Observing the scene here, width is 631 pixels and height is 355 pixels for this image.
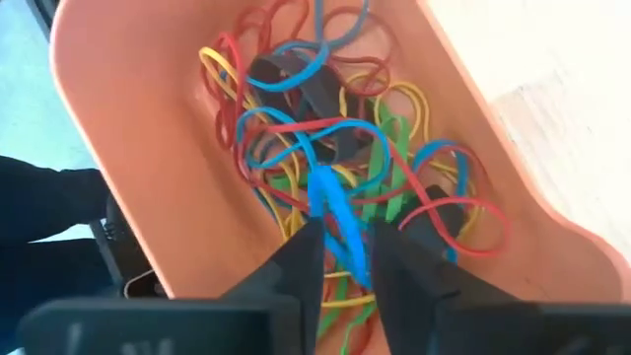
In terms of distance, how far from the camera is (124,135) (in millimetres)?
143

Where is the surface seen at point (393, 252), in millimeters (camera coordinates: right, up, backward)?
(20, -19, -79)

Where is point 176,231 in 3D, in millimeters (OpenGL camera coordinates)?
(-61, -25, -142)

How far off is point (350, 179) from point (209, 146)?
3.57 inches

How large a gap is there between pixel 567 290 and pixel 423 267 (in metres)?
0.072

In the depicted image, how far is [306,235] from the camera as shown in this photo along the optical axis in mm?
87

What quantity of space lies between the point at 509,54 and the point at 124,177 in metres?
0.187

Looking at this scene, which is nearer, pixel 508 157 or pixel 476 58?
pixel 508 157

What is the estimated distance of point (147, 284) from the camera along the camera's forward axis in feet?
0.592

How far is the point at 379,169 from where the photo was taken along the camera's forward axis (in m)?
0.151

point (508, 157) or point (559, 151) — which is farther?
point (559, 151)

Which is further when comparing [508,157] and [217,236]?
[217,236]

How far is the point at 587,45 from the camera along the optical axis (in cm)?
14.7

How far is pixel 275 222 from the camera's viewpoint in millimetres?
192

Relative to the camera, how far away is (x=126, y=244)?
19.2cm

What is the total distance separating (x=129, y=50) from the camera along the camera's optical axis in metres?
0.147

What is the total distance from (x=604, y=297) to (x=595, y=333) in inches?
3.17
